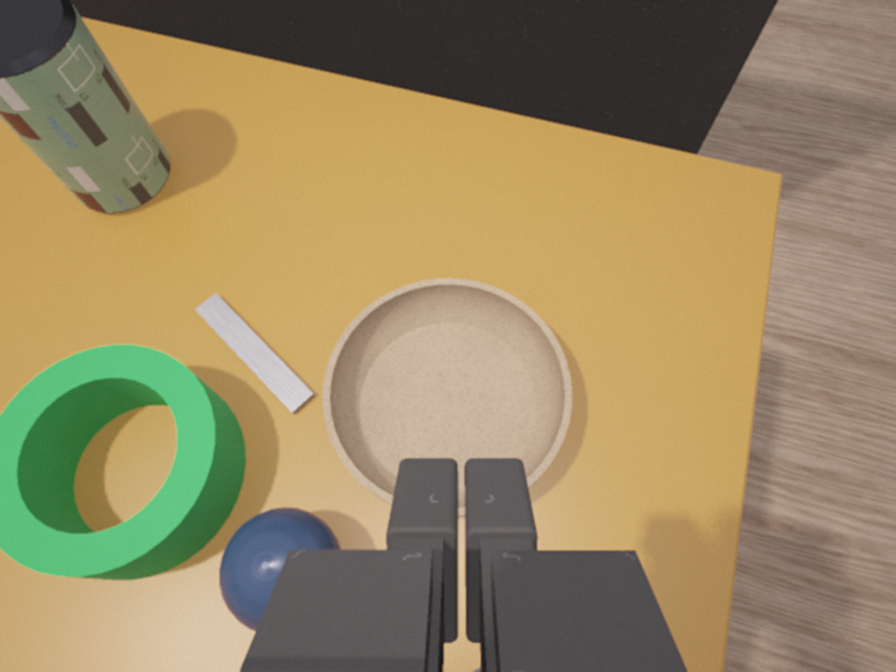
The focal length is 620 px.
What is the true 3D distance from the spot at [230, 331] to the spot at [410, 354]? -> Roughly 10.8 cm.
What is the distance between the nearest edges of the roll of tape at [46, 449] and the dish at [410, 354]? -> Roughly 5.1 cm.
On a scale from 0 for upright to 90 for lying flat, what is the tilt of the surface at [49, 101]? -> Roughly 0°.
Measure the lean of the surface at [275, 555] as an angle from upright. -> Roughly 79°.
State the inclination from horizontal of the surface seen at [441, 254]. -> Roughly 0°.
